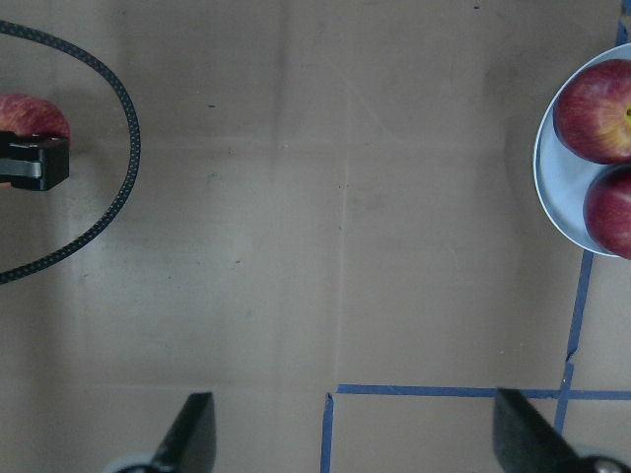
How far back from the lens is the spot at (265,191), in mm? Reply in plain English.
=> Relative to the camera, the spot at (265,191) sits at a depth of 416 mm.
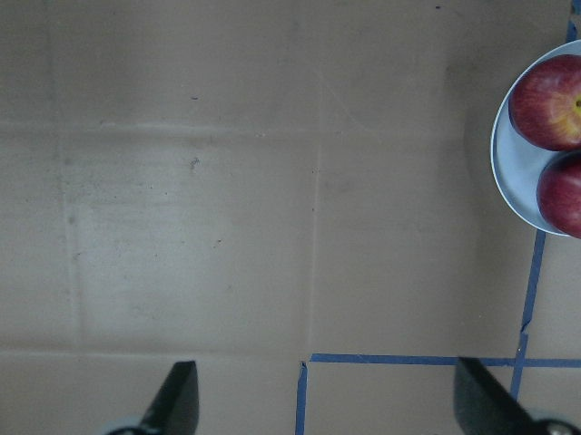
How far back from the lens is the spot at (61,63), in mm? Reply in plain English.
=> Relative to the camera, the spot at (61,63) sits at a depth of 395 mm.
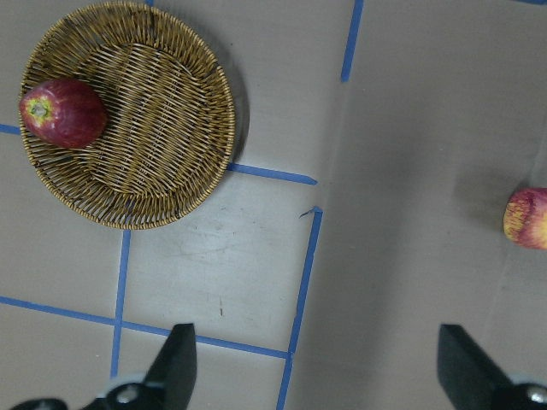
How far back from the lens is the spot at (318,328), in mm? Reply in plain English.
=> Relative to the camera, the spot at (318,328) sits at a depth of 518 mm.
